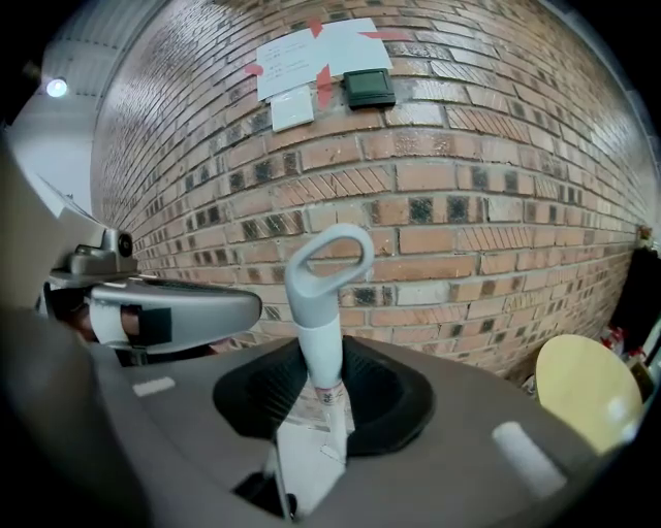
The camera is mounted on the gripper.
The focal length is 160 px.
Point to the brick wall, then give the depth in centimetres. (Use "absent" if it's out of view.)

[466, 186], 22.6 centimetres

